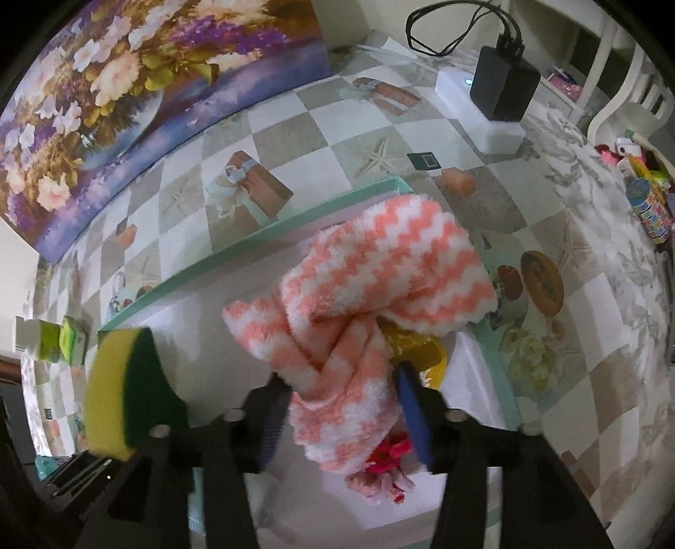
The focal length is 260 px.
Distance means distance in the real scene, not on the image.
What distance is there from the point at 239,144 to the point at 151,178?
0.136 m

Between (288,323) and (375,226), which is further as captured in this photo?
(375,226)

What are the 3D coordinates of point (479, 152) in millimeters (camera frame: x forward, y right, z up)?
(187, 126, 134)

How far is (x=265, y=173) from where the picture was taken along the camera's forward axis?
201 mm

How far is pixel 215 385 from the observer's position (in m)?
0.163

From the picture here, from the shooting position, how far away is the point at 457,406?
0.462 ft

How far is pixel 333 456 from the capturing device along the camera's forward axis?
0.334 ft

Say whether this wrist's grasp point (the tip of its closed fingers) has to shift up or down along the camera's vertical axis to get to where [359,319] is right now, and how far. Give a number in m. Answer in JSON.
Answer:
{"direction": "up", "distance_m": 0.026}

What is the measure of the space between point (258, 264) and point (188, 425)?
0.137 metres

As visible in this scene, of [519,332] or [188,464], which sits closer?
[188,464]

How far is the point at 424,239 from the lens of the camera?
14.0 cm

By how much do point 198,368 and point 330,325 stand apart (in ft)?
0.394

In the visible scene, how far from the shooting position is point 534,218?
0.166 meters

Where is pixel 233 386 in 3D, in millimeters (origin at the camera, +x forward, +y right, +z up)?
(162, -75, -62)

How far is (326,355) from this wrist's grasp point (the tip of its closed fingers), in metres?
0.019

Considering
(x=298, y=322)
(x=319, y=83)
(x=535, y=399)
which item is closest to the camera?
(x=298, y=322)

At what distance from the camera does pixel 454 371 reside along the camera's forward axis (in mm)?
146

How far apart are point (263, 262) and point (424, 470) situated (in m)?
0.181

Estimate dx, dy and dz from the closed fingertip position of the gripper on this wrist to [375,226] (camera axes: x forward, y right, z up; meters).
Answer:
(0.012, 0.018, 0.077)

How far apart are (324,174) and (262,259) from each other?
0.084 meters

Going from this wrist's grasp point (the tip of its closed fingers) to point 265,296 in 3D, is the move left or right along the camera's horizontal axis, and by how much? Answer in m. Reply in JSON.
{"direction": "left", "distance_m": 0.054}

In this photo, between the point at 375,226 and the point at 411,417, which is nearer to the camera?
the point at 411,417

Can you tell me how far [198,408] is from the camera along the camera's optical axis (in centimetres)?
16.1

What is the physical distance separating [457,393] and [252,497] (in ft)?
0.534

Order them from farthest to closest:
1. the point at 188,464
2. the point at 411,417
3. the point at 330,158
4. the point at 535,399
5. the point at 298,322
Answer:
1. the point at 330,158
2. the point at 535,399
3. the point at 298,322
4. the point at 411,417
5. the point at 188,464

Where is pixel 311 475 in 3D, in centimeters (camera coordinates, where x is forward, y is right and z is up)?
(14.1, -2.0, -11.8)

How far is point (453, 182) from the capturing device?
0.592 feet
